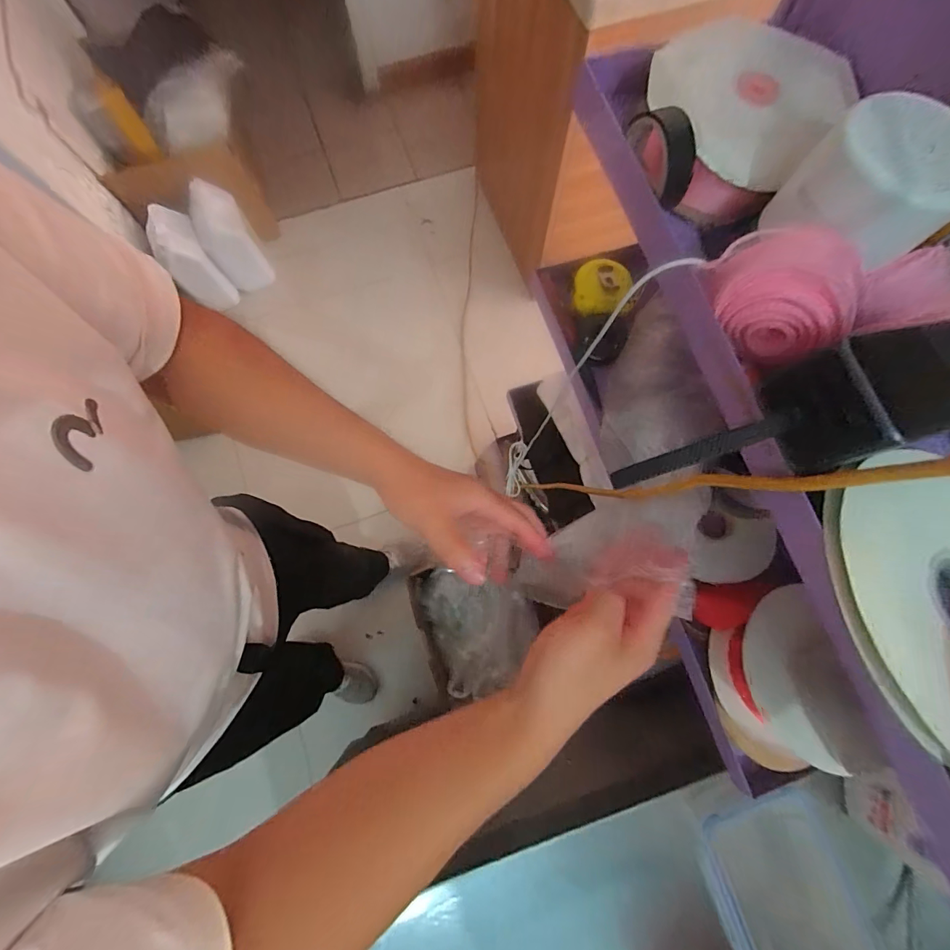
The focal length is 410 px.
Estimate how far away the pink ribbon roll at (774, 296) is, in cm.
22.4
